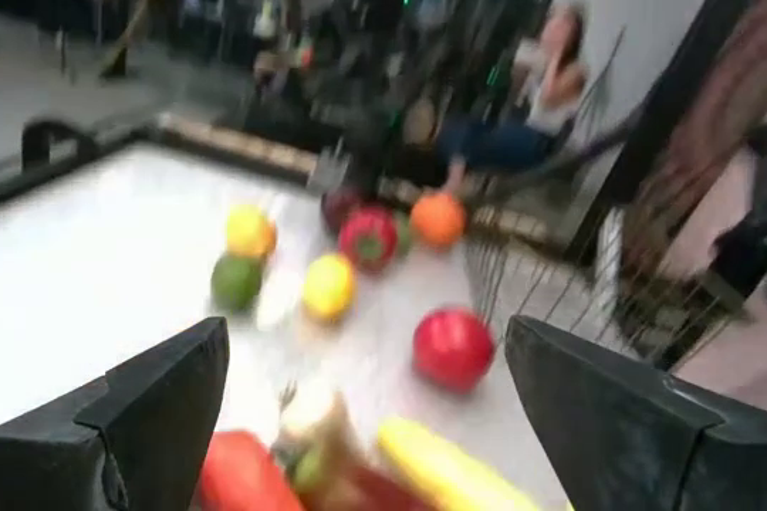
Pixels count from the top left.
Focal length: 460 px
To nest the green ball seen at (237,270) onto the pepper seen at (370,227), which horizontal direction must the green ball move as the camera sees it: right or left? right
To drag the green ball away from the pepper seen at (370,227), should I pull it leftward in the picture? yes
